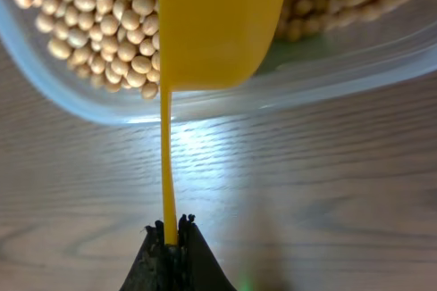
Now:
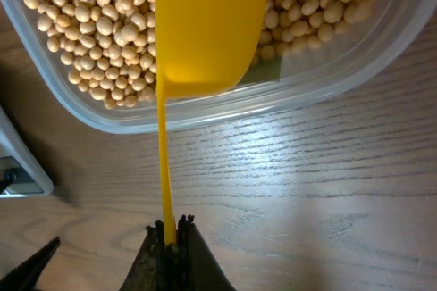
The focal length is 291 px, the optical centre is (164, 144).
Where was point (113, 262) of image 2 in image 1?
[67, 273]
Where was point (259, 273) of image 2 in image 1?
[234, 263]
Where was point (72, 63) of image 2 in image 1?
[54, 31]
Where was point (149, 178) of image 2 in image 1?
[118, 176]
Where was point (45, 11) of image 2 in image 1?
out of view
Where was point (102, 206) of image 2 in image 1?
[54, 212]
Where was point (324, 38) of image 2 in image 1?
[384, 9]
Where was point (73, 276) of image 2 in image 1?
out of view
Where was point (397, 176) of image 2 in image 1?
[379, 158]
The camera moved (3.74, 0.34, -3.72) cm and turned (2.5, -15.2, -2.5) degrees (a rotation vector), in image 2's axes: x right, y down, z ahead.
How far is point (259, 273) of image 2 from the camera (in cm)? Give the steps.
In image 1: (234, 263)
Lens distortion: small
Without the rotation = (234, 263) rotated by (-2.5, 15.2, 2.5) degrees = (319, 297)
Disparity in x = 319 - 259 = 60 px
Pixels from centre = 319 - 164 = 155 px
Depth = (focal length * move right - pixels from centre * move ahead) / disparity = (291 * 3.74 - 155 * (-3.72)) / 60 = (1088.34 - (-576.6)) / 60 = 1664.94 / 60 = 27.7 cm
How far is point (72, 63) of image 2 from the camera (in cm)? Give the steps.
In image 1: (54, 31)
Lens distortion: small
Without the rotation = (54, 31) rotated by (-2.5, 15.2, 2.5) degrees = (141, 49)
Disparity in x = 141 - 72 = 69 px
Pixels from centre = 141 - 164 = -23 px
Depth = (focal length * move right - pixels from centre * move ahead) / disparity = (291 * 3.74 - (-23) * (-3.72)) / 69 = (1088.34 - 85.56) / 69 = 1002.78 / 69 = 14.5 cm
